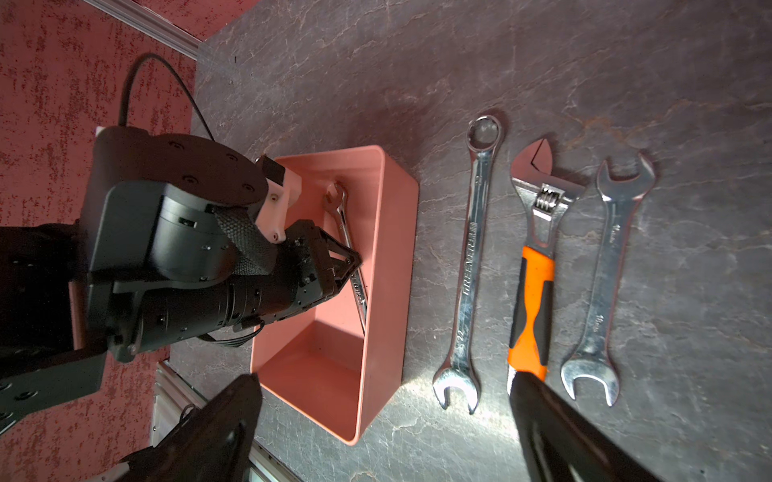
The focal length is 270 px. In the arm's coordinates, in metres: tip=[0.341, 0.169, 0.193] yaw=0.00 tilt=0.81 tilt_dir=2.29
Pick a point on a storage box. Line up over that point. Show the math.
Storage box: pixel (331, 370)
Going straight down, the gripper lands at: (499, 317)
Offset right in the image ~ -0.187 m
Offset up in the image ~ -0.074 m
Image right, in the arm's axes = (cos(yaw), sin(yaw)) = (cos(0.00), sin(0.00)) = (1.000, 0.000)
Image up, in the arm's axes = (-sin(yaw), cos(yaw)) = (0.000, 1.000)
Move = offset right * image right + offset up * image up = -0.187 * (1.000, 0.000) + (-0.074) * (0.000, 1.000) = (-0.187, -0.074) m
Target = tip + move = (0.341, 0.169) + (-0.187, -0.074) = (0.154, 0.095) m
Distance to move = sqrt((-0.187)**2 + (-0.074)**2) = 0.201 m
Already lined up (within 0.02 m)? 0.201 >= 0.02, so no
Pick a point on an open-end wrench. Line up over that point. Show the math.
Open-end wrench: pixel (454, 375)
Going straight down, the gripper lands at: (499, 317)
Offset right in the image ~ -0.042 m
Offset up in the image ~ -0.055 m
Image right, in the arm's axes = (cos(yaw), sin(yaw)) = (cos(0.00), sin(0.00)) = (1.000, 0.000)
Image up, in the arm's axes = (-sin(yaw), cos(yaw)) = (0.000, 1.000)
Move = offset right * image right + offset up * image up = -0.042 * (1.000, 0.000) + (-0.055) * (0.000, 1.000) = (-0.042, -0.055) m
Target = tip + move = (0.341, 0.169) + (-0.042, -0.055) = (0.299, 0.114) m
Distance to move = sqrt((-0.042)**2 + (-0.055)**2) = 0.069 m
Already lined up (within 0.02 m)? 0.069 >= 0.02, so no
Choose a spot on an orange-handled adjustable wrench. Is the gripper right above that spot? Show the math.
Orange-handled adjustable wrench: pixel (548, 195)
Going straight down, the gripper lands at: (499, 317)
Offset right in the image ~ 0.044 m
Offset up in the image ~ 0.097 m
Image right, in the arm's axes = (cos(yaw), sin(yaw)) = (cos(0.00), sin(0.00)) = (1.000, 0.000)
Image up, in the arm's axes = (-sin(yaw), cos(yaw)) = (0.000, 1.000)
Move = offset right * image right + offset up * image up = 0.044 * (1.000, 0.000) + 0.097 * (0.000, 1.000) = (0.044, 0.097) m
Target = tip + move = (0.341, 0.169) + (0.044, 0.097) = (0.385, 0.266) m
Distance to move = sqrt(0.044**2 + 0.097**2) = 0.107 m
Lined up (within 0.02 m)? 0.107 >= 0.02, so no
